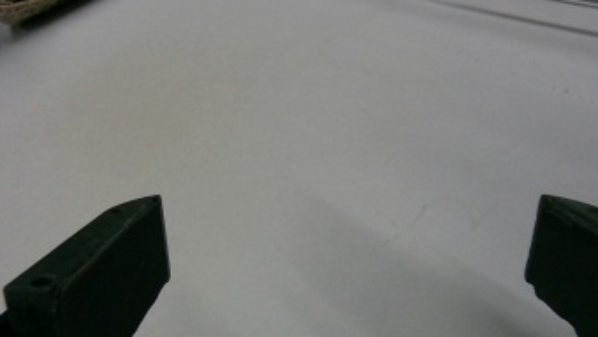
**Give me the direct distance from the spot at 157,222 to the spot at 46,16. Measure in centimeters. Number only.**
40.6

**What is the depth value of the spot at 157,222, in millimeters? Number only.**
86

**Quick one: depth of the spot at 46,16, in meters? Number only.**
0.388

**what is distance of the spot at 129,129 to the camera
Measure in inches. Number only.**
9.1

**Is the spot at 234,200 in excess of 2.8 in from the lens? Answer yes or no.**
Yes.

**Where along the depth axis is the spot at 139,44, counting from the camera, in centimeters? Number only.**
29.3

